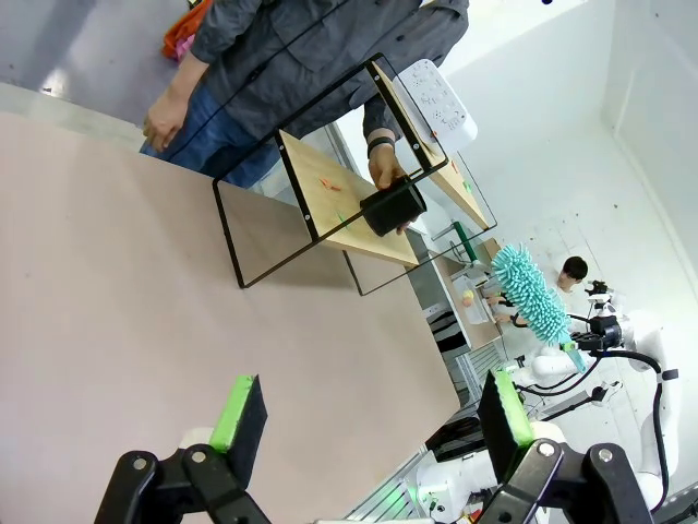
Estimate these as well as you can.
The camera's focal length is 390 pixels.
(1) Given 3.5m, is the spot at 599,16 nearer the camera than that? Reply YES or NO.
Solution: YES
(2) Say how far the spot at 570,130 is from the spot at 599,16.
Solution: A straight line from the spot at 570,130 to the spot at 599,16 would be 1.13m long.
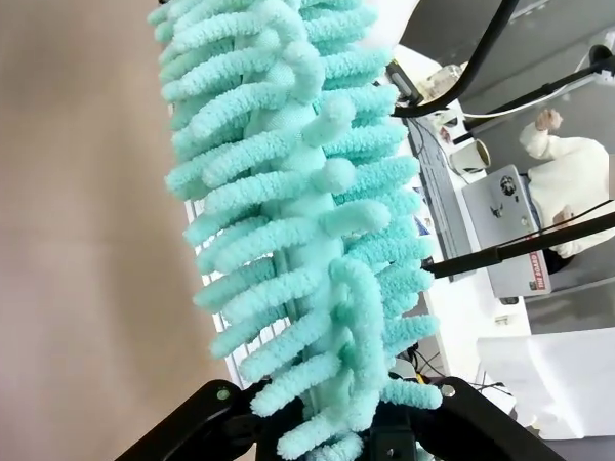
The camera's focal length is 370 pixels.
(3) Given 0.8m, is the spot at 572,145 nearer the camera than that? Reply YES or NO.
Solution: NO
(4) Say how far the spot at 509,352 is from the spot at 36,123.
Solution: A straight line from the spot at 509,352 to the spot at 36,123 would be 0.81m long.
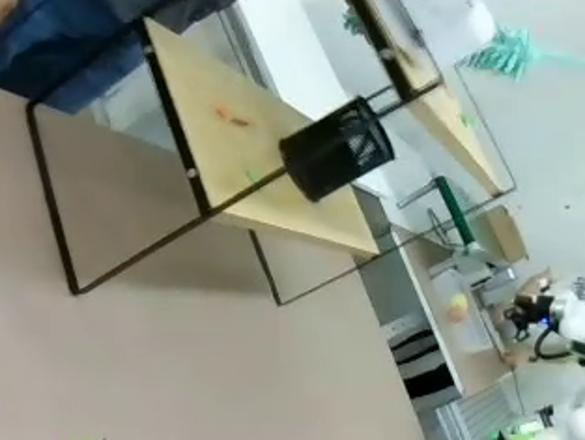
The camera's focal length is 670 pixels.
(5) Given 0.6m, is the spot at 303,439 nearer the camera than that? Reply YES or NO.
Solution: NO
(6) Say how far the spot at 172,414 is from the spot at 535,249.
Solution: A straight line from the spot at 172,414 to the spot at 535,249 would be 2.43m long.
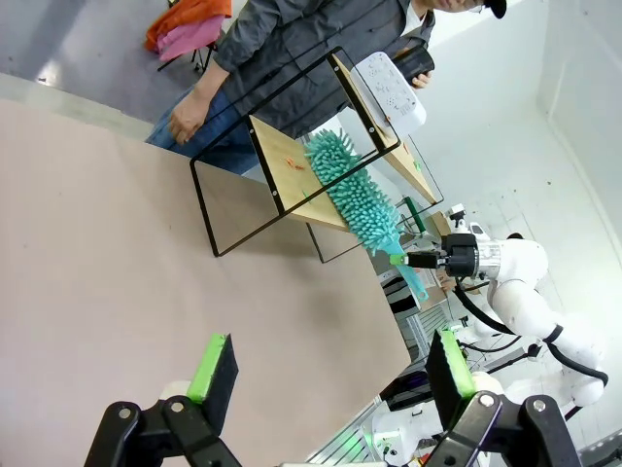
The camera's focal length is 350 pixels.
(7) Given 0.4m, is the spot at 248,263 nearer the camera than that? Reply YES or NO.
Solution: NO
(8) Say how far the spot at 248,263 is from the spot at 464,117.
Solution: A straight line from the spot at 248,263 to the spot at 464,117 would be 2.44m long.
